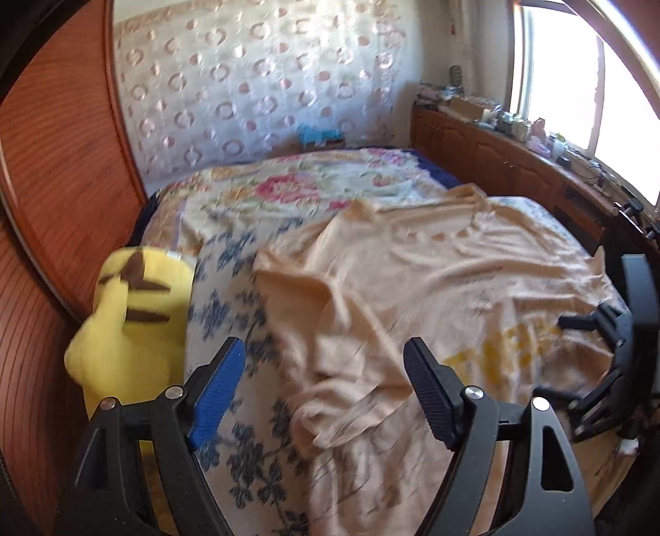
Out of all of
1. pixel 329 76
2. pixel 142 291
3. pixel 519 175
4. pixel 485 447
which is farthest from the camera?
pixel 329 76

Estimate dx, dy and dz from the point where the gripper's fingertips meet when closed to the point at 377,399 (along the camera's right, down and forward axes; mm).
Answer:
(42, 59, 47)

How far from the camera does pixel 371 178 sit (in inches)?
42.81

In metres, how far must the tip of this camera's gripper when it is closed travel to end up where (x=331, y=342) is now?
0.075

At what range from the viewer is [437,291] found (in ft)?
0.822

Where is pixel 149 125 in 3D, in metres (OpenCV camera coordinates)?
(-1.316, -1.150, 1.334)

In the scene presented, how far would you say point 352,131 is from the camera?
1.866 metres

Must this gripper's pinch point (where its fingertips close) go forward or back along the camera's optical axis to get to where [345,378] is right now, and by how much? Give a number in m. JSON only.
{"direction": "forward", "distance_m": 0.048}

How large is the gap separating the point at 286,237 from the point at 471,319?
0.230 m

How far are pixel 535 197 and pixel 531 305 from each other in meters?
1.362

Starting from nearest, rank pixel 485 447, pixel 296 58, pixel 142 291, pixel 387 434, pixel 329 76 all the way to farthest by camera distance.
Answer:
pixel 485 447 → pixel 387 434 → pixel 142 291 → pixel 296 58 → pixel 329 76

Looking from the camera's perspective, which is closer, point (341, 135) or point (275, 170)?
point (275, 170)

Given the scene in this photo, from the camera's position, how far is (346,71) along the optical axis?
4.908ft

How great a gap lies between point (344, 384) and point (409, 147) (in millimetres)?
2445

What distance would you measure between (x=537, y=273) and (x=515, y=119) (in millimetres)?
1816

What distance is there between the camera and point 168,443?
0.154ft

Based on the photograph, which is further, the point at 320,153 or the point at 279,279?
the point at 320,153

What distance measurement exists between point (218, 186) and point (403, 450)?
1.191 metres

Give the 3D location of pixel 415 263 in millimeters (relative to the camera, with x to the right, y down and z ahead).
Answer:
(105, -16, 280)

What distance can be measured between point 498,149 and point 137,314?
6.132ft

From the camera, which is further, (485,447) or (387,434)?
(387,434)

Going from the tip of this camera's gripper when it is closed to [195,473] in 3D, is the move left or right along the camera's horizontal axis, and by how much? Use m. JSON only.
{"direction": "left", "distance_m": 0.030}

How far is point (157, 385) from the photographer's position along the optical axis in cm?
26.6

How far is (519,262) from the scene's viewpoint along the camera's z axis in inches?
10.62

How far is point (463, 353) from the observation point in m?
0.198

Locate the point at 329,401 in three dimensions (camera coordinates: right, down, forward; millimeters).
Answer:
(4, 92, 174)

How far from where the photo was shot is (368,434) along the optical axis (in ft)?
0.518
